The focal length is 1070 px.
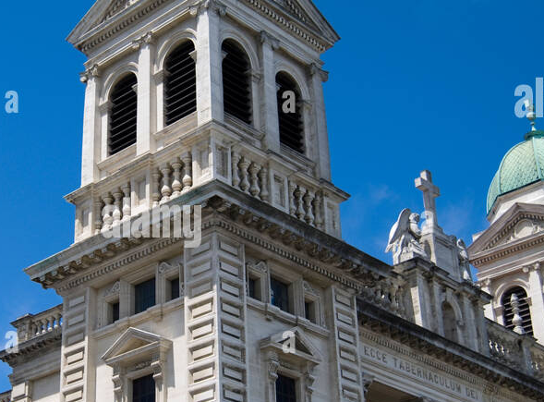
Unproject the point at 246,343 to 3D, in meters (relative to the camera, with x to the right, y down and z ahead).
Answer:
(-0.65, 3.60, 26.98)

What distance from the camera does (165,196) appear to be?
98.0ft

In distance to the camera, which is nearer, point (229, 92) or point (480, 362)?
point (229, 92)

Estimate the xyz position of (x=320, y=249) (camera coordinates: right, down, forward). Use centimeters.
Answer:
(137, 136, 3038)

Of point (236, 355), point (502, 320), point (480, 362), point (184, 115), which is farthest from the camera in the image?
point (502, 320)

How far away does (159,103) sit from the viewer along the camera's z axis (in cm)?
3172

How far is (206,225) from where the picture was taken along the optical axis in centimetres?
2779

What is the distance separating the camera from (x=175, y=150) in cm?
3015

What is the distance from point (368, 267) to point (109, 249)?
25.5 feet

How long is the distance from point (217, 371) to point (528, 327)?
2727 cm

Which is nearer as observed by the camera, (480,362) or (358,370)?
(358,370)

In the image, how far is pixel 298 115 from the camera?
112 feet

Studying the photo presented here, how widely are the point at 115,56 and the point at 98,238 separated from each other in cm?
692

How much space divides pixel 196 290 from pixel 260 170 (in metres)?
5.00

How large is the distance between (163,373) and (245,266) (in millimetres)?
3561

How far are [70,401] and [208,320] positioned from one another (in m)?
5.60

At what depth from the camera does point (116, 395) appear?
92.5 ft

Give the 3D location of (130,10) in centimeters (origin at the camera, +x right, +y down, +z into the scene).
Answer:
(-442, -594, 3345)

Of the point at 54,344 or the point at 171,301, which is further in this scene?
the point at 54,344

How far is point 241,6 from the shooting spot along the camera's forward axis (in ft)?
108

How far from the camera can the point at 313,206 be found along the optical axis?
32314 millimetres

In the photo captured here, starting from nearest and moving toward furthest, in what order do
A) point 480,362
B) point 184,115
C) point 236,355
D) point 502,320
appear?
point 236,355 → point 184,115 → point 480,362 → point 502,320

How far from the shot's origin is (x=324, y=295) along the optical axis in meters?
31.1
